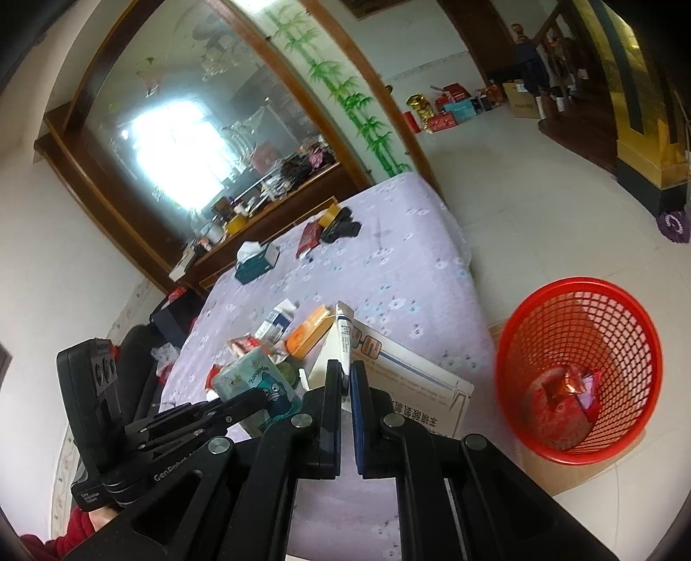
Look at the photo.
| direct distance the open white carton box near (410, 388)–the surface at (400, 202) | 55.9 cm |
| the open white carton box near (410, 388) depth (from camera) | 14.9 cm |
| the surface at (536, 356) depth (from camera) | 28.9 cm |
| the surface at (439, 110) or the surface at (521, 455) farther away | the surface at (439, 110) |
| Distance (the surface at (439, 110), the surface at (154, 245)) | 410.9 cm |
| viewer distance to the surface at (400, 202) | 61.5 cm |
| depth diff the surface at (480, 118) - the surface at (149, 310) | 112.9 cm |
